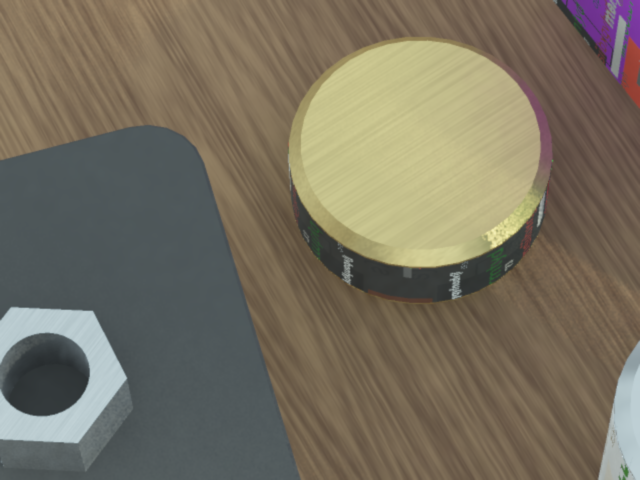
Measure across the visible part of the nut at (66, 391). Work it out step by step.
Physical size: about 4.3 cm
Opposite edges: (66, 310), (66, 470)
Apparent size = 470 - 310 = 160 px
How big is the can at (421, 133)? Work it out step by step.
Physical size: about 8.8 cm
Opposite edges: (421, 37), (421, 303)
Apparent size = 303 - 37 = 266 px
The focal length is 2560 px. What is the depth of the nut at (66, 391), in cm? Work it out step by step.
Distance = focal length * physical size / apparent size = 2560 * 4.3 / 160 = 68.8 cm
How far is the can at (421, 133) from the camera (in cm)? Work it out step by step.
Distance = focal length * physical size / apparent size = 2560 * 8.8 / 266 = 84.7 cm
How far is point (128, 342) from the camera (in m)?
0.710
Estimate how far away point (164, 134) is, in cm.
74.0
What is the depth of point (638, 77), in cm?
85.3
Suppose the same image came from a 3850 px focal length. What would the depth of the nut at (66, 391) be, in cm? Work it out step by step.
Distance = focal length * physical size / apparent size = 3850 * 4.3 / 160 = 103.5 cm
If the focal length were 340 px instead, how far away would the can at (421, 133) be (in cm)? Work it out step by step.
Distance = focal length * physical size / apparent size = 340 * 8.8 / 266 = 11.2 cm
